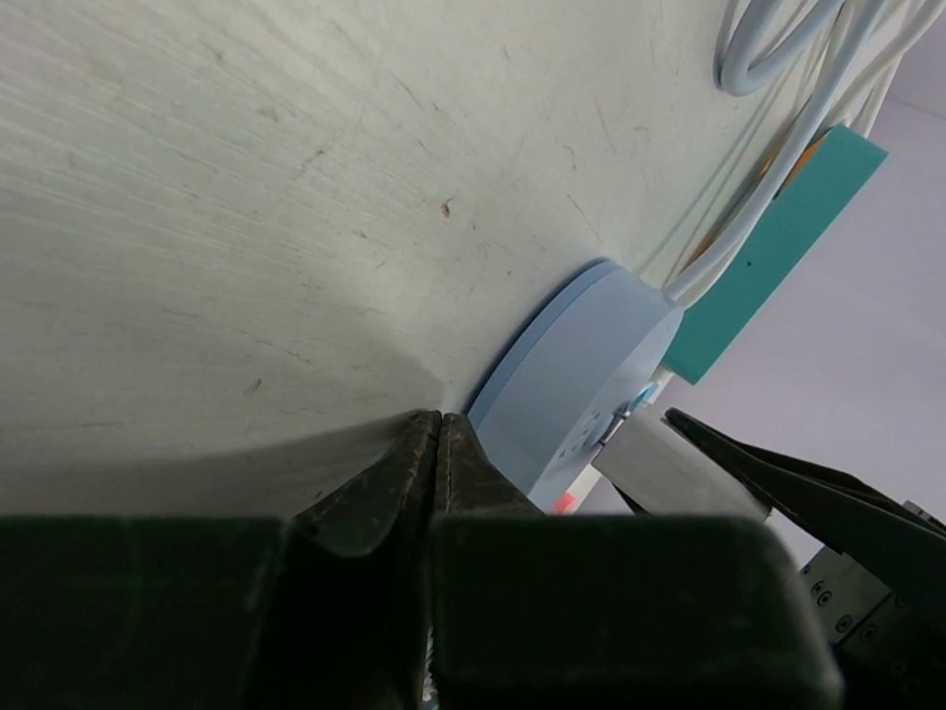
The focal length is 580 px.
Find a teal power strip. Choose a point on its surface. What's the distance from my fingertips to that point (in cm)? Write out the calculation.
Where the fingertips would meet: pixel (441, 426), depth ≈ 14.9 cm
Teal power strip: pixel (846, 159), depth ≈ 30.3 cm
Ahead = object depth − fingertip depth = 30.3 − 14.9 = 15.4 cm
Right of the fingertips ≈ 20.8 cm
Down from the fingertips ≈ -12.3 cm
Total distance = √(ahead² + right² + down²) = √(15.4² + 20.8² + (-12.3)²) = 28.7 cm
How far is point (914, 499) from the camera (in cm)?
72.6
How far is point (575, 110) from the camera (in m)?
0.115
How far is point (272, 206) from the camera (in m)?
0.069
